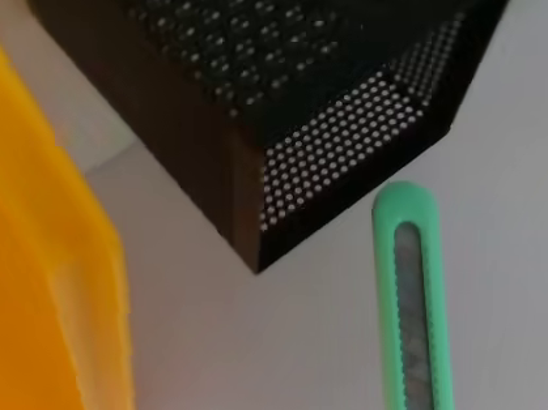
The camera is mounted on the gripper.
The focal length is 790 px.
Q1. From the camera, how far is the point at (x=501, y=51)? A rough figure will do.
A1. 0.39 m.

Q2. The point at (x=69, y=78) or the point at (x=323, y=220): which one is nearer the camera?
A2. The point at (x=323, y=220).

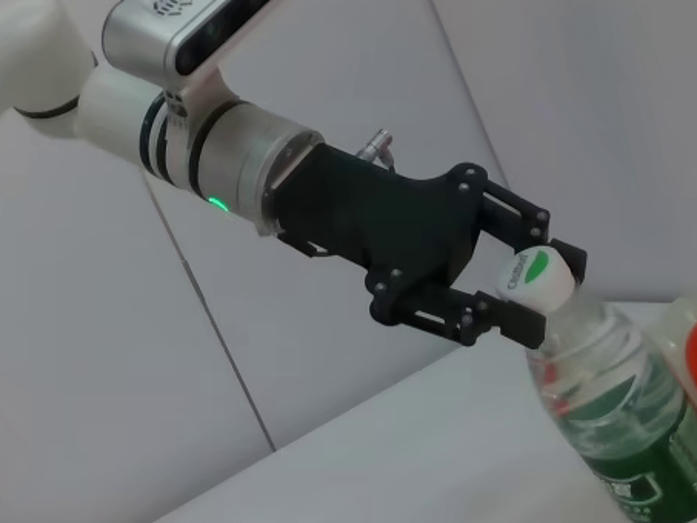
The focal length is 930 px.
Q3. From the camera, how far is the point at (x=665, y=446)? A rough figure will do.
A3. 0.44 m.

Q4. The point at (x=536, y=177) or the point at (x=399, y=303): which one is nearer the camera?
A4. The point at (x=399, y=303).

